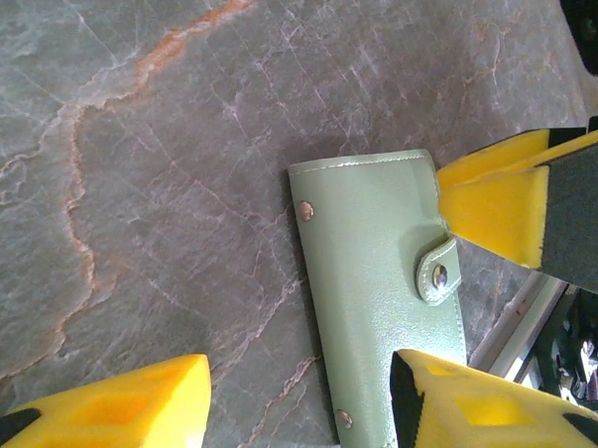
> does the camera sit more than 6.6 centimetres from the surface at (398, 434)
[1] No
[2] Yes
[2]
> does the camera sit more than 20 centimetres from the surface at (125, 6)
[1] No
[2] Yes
[1]
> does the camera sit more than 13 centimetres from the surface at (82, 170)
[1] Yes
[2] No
[2]
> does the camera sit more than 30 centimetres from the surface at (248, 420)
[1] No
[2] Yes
[1]
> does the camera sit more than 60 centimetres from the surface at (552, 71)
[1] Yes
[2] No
[2]
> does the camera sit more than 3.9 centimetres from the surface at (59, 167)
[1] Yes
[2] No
[1]
